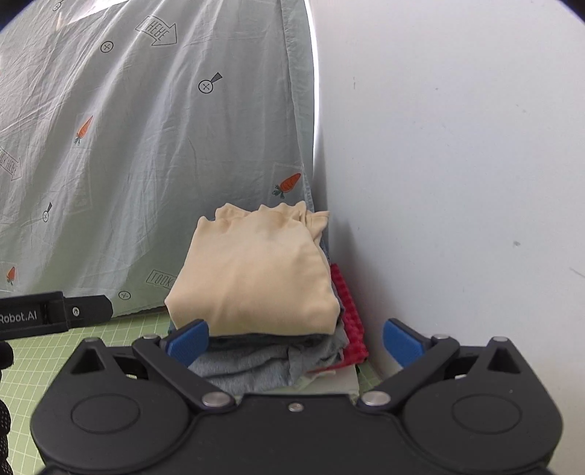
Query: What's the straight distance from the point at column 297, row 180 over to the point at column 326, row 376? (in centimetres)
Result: 38.8 cm
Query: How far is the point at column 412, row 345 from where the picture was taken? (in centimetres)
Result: 9.6 cm
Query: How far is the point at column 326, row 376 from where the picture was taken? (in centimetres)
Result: 35.4 cm
